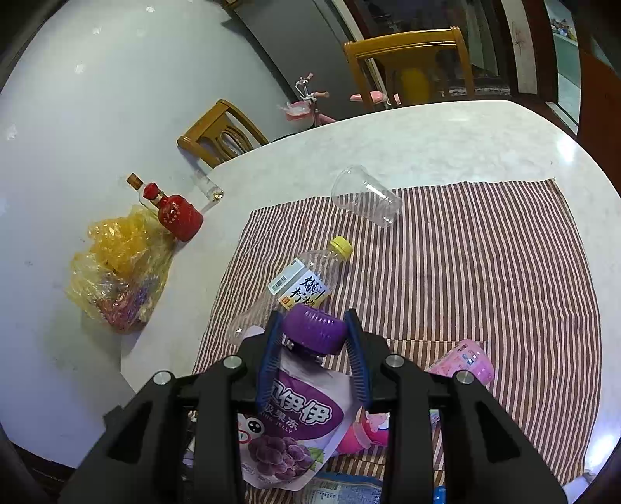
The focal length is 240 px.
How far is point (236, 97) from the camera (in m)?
1.13
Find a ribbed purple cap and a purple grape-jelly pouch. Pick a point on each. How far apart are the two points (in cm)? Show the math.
Ribbed purple cap: at (322, 333), depth: about 11.1 cm
Purple grape-jelly pouch: at (285, 443), depth: about 8.6 cm
Offset in the image plane: about 5.5 cm
Depth offset = 11.1 - 8.6 = 2.5 cm
Total distance = sqrt(offset in the image plane^2 + depth offset^2) = sqrt(5.5^2 + 2.5^2) = 6.0 cm
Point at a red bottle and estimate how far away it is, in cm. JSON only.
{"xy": [177, 216], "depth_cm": 56.1}
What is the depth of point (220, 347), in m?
0.35
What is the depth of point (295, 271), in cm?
28.6
